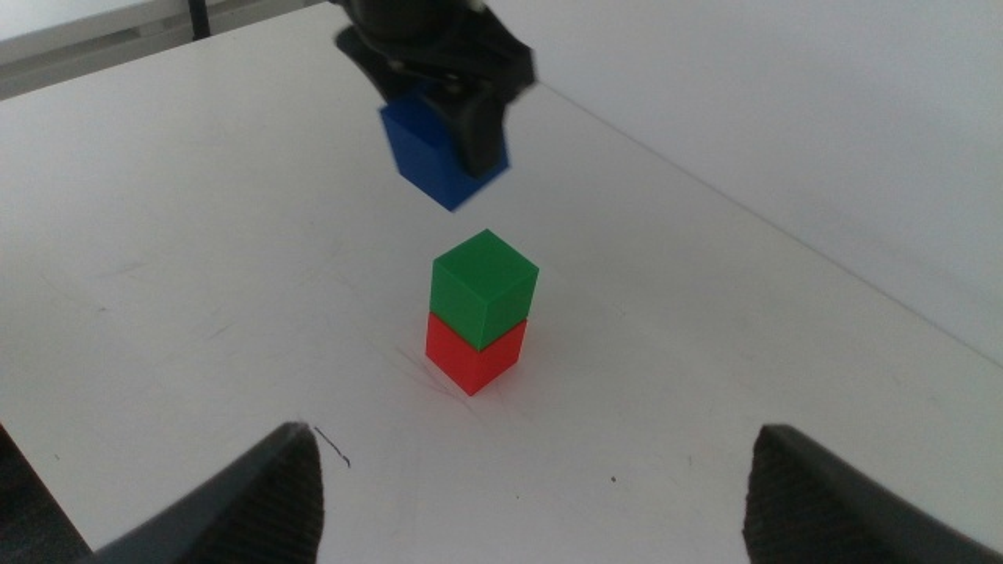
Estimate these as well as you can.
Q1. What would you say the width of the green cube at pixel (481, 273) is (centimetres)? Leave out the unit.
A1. 7.2

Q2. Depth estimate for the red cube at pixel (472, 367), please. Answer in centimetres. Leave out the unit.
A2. 48.8

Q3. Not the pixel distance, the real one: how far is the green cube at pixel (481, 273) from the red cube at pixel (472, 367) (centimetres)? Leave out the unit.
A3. 7.4

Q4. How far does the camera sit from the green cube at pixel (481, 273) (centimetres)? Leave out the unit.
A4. 45.2

